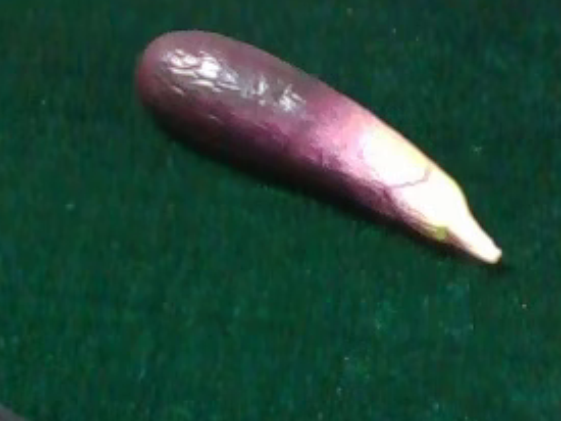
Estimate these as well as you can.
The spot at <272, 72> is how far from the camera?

Approximately 20.3 inches.

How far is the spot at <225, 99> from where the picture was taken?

Approximately 20.2 inches.

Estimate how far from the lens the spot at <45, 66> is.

Approximately 22.7 inches.

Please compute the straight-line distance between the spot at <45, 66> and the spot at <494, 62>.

Approximately 8.2 inches.

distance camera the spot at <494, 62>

Approximately 23.0 inches.

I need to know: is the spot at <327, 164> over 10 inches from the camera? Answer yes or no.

Yes.

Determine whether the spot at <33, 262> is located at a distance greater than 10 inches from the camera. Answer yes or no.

Yes.

